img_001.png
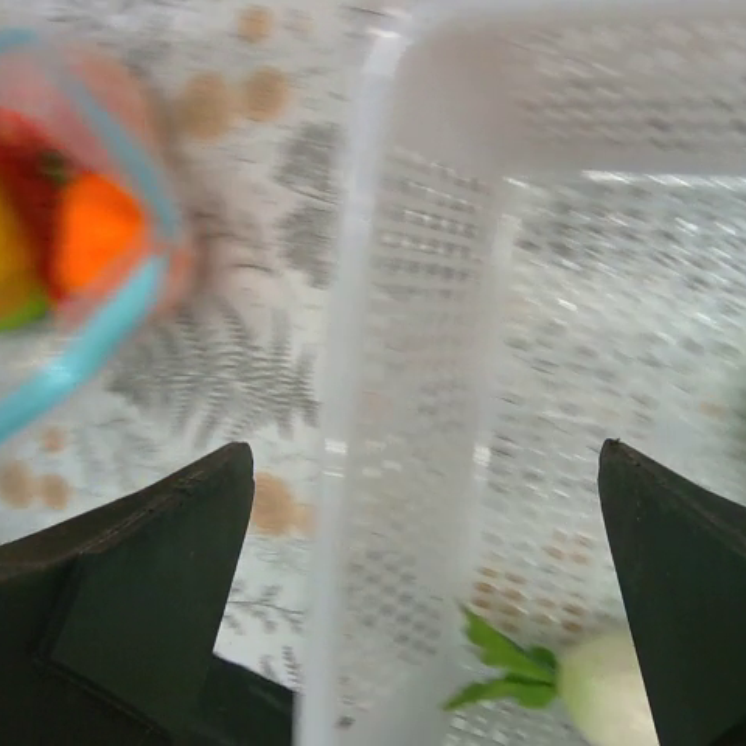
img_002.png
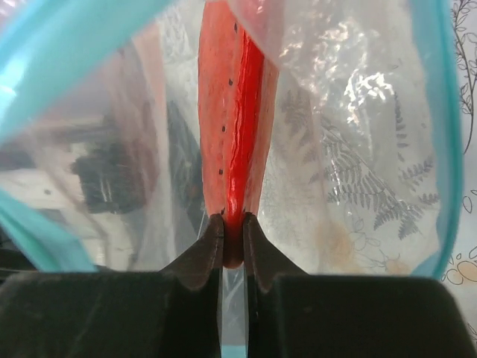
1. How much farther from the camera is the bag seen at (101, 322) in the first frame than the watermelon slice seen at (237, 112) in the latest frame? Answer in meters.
0.102 m.
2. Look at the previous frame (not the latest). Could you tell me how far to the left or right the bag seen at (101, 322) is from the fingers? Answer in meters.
Left 0.121 m.
